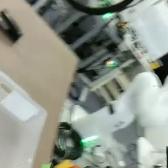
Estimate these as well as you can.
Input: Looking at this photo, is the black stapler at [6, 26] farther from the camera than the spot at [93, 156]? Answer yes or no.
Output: no
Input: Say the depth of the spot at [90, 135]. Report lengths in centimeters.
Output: Somewhere near 83 centimeters.
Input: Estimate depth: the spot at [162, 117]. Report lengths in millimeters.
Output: Maybe 695 millimeters.
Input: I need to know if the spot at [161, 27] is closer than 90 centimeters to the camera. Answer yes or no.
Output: no
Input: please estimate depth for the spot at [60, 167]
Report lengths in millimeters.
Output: The spot at [60, 167] sits about 638 millimeters away.
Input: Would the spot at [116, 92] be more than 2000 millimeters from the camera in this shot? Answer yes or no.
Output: yes
